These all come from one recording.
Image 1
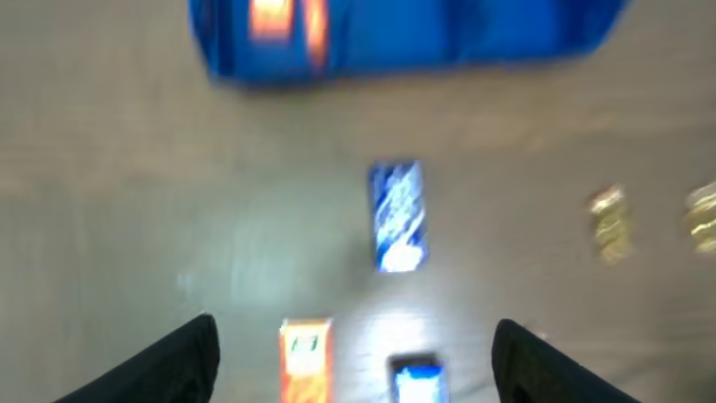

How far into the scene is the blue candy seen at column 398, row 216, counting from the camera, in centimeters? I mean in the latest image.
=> I'd estimate 27.5 cm.
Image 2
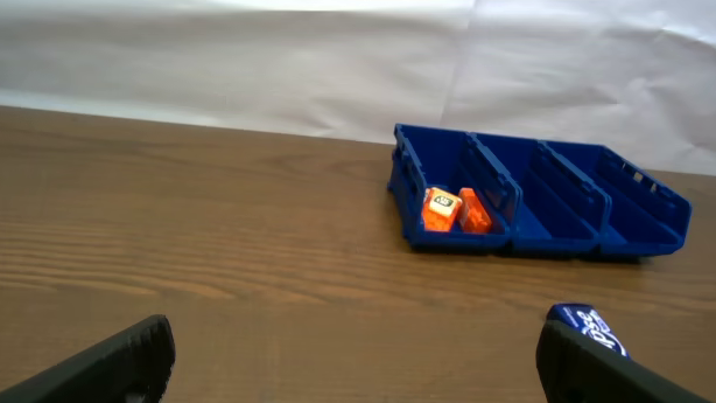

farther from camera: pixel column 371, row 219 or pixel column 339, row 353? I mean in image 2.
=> I'd go with pixel column 371, row 219.
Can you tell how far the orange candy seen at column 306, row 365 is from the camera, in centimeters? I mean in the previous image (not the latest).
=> Roughly 28.0 cm.
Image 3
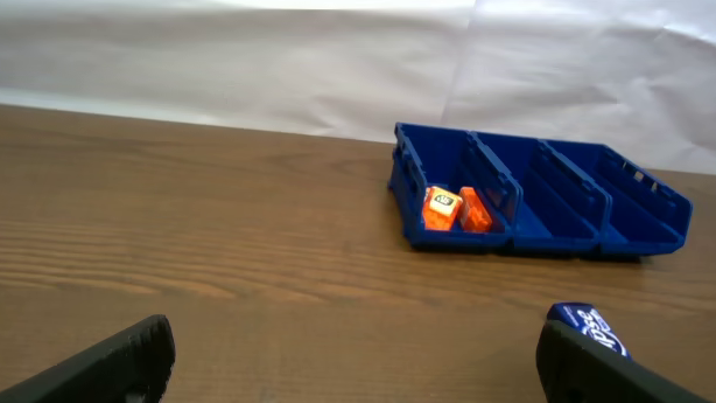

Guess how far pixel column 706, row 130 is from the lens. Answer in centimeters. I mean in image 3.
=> Close to 65.7 cm.
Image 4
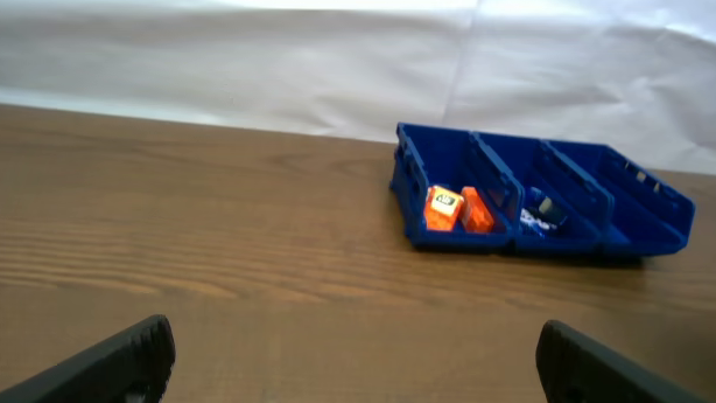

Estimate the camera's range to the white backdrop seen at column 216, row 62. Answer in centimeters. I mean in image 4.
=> About 53.6 cm.
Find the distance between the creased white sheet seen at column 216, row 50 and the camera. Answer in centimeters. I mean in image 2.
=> I'd estimate 52.7 cm.
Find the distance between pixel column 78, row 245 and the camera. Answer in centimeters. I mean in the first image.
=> Around 28.5 cm.
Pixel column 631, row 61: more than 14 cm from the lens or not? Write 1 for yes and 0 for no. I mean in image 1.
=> 1
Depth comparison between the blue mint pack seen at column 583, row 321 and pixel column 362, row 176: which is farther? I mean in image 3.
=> pixel column 362, row 176
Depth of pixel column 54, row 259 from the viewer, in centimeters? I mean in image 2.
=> 31.4 cm from the camera.
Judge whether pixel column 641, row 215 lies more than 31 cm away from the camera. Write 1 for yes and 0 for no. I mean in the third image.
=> 1
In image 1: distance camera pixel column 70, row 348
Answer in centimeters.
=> The camera is 27.5 cm from pixel column 70, row 348.
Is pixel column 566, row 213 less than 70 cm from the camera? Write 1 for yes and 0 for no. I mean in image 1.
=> 1
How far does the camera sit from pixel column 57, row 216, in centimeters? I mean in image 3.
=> Somewhere near 35.9 cm.
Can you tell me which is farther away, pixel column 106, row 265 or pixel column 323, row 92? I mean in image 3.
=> Pixel column 323, row 92, by depth.
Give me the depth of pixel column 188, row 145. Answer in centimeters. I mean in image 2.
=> Somewhere near 52.3 cm.
